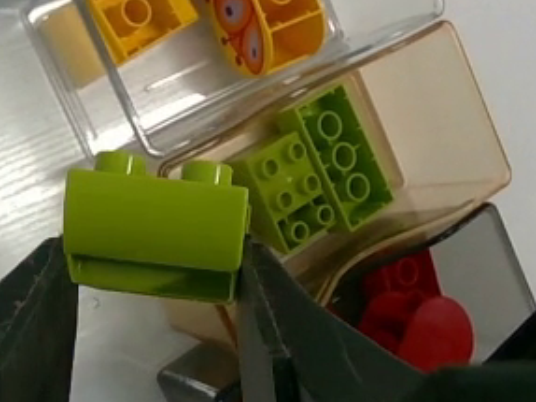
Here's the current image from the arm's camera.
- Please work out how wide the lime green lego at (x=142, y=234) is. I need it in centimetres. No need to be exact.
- It's about 3 cm across.
